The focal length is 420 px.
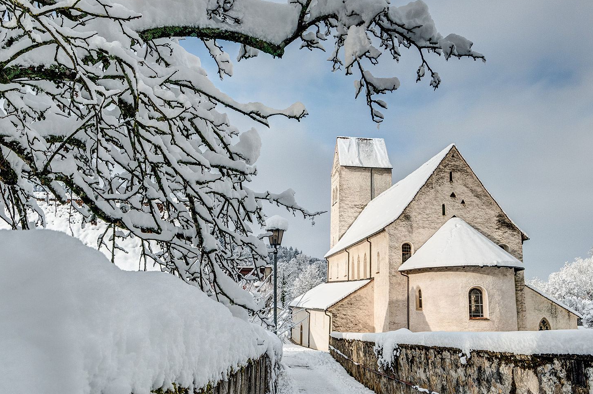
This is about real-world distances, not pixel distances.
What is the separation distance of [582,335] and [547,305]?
19.2 metres

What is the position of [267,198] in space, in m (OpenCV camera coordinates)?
(-0.27, 0.01, 3.91)

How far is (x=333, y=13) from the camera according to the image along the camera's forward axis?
3273 mm

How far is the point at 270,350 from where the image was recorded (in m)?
6.44

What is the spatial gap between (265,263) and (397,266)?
19.8 metres

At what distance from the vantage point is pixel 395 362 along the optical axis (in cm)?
996

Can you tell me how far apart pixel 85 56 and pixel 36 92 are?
1924mm

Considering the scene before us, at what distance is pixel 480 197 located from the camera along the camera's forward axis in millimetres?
24092

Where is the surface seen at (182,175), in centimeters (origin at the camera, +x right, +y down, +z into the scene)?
(-74, -14, 268)

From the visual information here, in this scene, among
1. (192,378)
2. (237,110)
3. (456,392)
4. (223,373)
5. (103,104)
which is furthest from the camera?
(456,392)

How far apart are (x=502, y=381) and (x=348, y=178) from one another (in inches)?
1212

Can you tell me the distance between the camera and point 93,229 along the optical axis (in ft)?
24.9

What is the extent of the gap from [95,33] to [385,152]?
37483 millimetres

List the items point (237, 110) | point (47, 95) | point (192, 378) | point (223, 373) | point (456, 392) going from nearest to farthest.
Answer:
1. point (192, 378)
2. point (223, 373)
3. point (237, 110)
4. point (47, 95)
5. point (456, 392)

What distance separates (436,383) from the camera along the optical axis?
25.5 ft

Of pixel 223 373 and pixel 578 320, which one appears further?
pixel 578 320

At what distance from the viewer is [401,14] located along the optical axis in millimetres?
3379

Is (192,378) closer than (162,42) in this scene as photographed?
Yes

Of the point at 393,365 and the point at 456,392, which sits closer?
the point at 456,392

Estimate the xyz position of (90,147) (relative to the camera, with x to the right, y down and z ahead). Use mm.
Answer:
(-1642, -391, 3315)

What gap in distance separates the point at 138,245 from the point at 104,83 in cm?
263

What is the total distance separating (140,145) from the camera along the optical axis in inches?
105

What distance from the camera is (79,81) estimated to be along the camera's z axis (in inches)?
105
